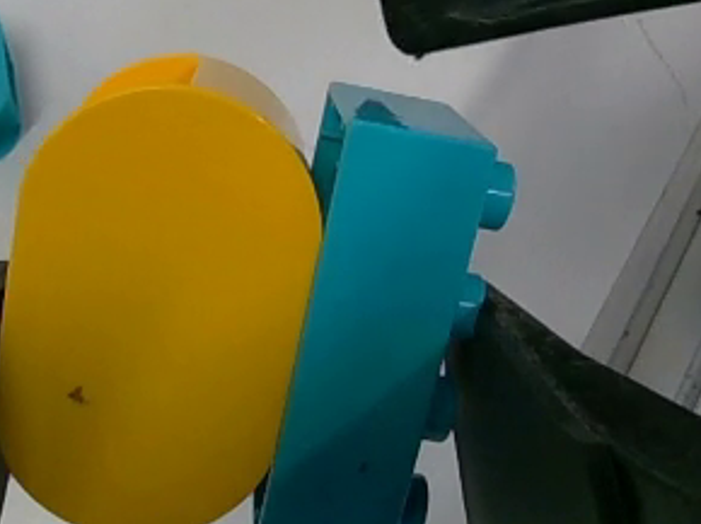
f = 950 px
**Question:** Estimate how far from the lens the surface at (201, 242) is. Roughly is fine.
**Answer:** 12 cm

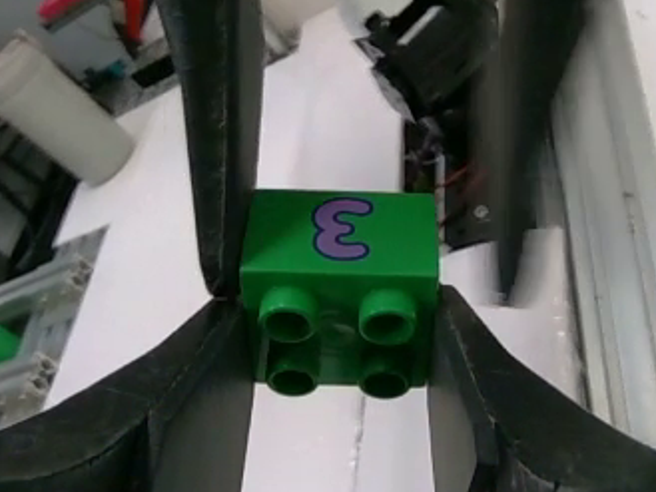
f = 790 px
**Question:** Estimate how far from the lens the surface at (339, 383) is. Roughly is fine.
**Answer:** 14 cm

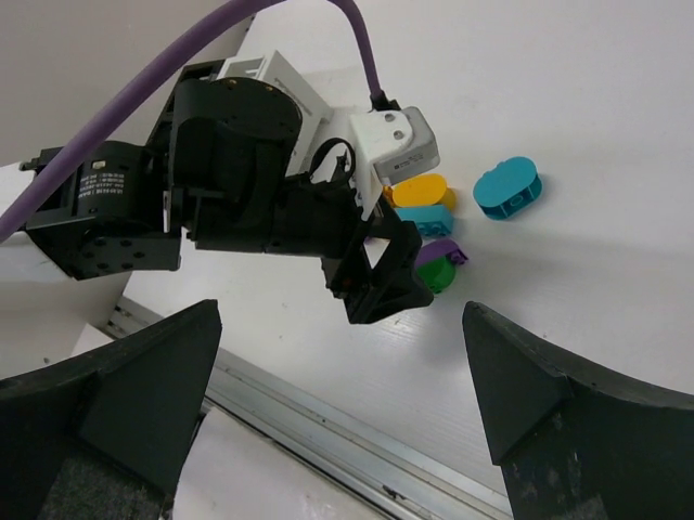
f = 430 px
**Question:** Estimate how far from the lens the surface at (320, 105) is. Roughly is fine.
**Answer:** 60 cm

